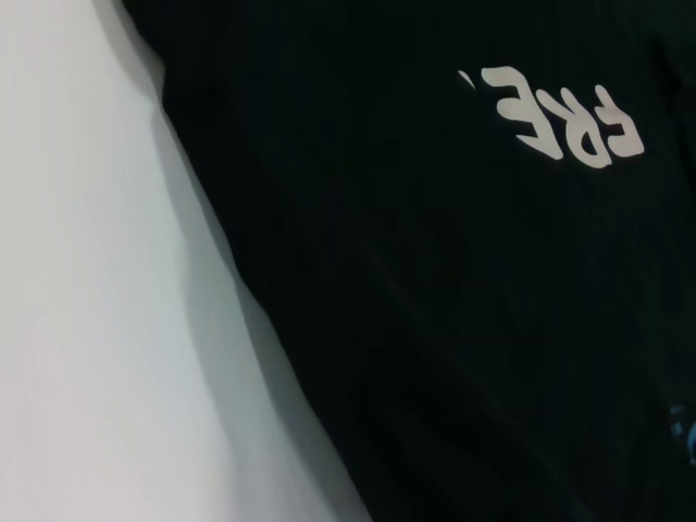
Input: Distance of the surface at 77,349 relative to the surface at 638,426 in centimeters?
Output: 22.5 cm
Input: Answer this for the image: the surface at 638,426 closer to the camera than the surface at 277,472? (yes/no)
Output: no
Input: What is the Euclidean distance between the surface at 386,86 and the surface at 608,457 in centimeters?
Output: 17.3 cm
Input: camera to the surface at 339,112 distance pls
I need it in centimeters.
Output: 25.3 cm
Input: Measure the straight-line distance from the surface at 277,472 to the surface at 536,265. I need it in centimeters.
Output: 14.4 cm
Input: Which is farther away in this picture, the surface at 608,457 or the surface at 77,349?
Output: the surface at 608,457
